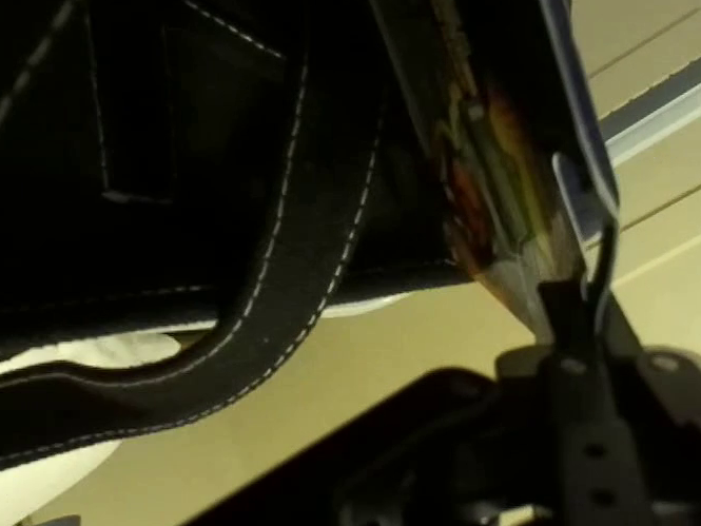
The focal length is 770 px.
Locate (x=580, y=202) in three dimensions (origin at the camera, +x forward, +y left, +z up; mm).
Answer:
(140, -43, 11)

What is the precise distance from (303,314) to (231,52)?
0.073 meters

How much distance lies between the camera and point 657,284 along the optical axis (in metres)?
1.562

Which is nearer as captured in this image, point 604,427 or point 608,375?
point 604,427

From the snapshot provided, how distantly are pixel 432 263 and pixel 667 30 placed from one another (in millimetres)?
1660

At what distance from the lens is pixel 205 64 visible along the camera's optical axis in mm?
210

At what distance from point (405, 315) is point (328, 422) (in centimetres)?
33.0

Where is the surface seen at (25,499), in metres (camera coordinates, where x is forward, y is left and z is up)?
(0.885, 0.343, -0.252)

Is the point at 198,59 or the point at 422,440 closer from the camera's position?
the point at 422,440

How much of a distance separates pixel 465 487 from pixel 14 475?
2.539ft

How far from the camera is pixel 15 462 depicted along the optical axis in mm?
253

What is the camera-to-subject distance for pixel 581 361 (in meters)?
0.126

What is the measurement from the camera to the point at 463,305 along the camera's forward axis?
1802 mm

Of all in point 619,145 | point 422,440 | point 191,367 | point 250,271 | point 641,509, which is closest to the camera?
point 641,509

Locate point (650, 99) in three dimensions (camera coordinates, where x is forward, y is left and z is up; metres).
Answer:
(0.357, -0.145, 0.079)

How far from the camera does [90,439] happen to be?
247 mm

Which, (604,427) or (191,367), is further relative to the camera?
(191,367)

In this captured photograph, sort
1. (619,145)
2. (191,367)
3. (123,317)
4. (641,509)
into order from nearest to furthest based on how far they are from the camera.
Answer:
(641,509) < (123,317) < (191,367) < (619,145)

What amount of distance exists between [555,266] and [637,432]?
47mm

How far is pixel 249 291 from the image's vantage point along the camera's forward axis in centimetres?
20.2

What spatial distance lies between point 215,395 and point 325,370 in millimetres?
1733

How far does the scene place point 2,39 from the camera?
0.342 ft

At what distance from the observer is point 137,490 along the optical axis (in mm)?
1810
